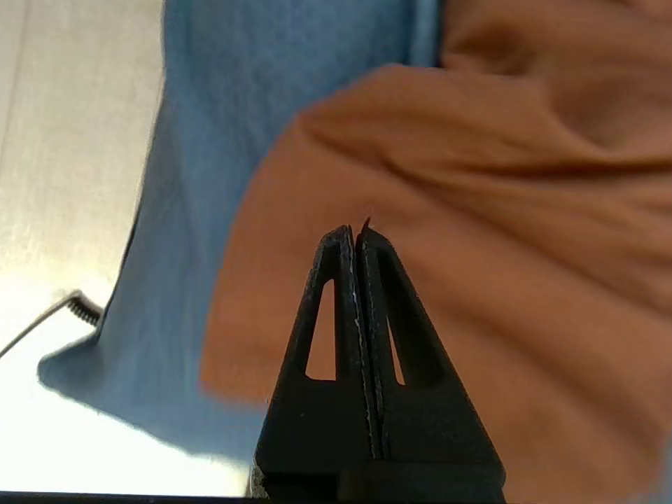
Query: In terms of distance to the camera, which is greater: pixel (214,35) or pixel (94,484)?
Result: Pixel (94,484)
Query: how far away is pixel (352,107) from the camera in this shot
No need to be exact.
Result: Roughly 184 mm
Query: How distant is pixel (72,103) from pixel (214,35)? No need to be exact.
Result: Roughly 679 mm
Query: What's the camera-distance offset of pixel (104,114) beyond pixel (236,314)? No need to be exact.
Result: Roughly 543 mm
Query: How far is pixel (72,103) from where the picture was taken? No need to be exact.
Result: Roughly 734 mm
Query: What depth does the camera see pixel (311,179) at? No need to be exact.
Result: Roughly 188 mm
